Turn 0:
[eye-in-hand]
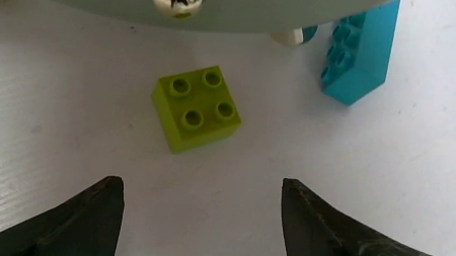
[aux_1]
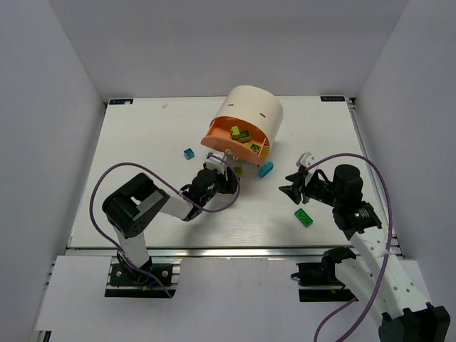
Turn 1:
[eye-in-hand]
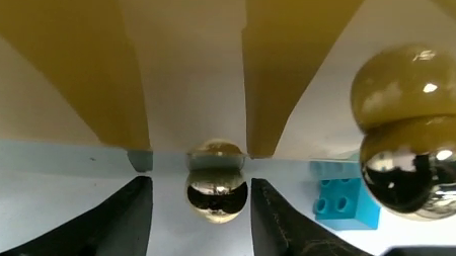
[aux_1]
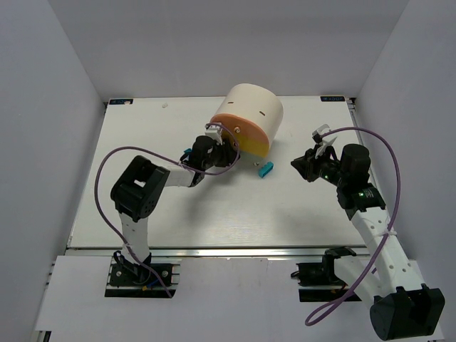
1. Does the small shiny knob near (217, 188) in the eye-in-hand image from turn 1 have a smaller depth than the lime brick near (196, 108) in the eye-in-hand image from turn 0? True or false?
true
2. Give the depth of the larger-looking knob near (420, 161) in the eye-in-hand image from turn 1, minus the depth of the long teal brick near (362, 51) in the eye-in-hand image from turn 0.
-13.4 centimetres
